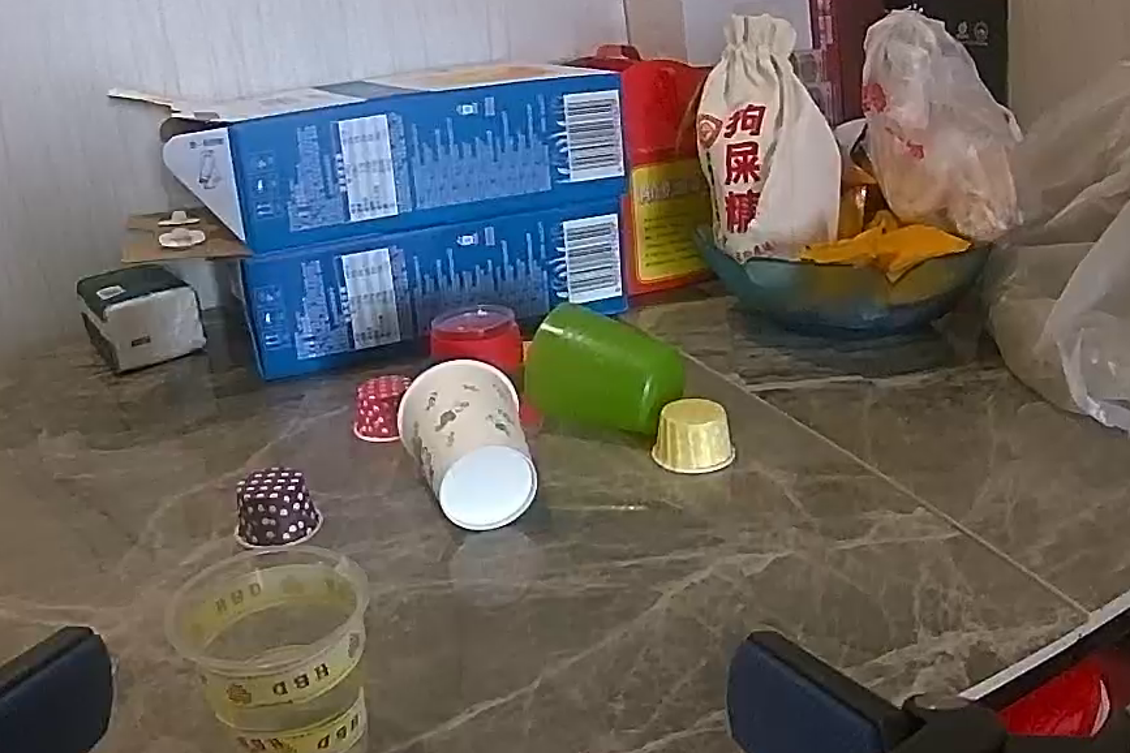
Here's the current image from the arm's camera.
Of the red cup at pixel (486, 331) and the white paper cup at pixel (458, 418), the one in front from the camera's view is the white paper cup.
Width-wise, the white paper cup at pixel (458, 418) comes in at 2 inches.
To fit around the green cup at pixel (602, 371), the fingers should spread 3 inches.
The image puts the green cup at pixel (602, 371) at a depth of 22 inches.
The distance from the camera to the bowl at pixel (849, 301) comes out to 24 inches.
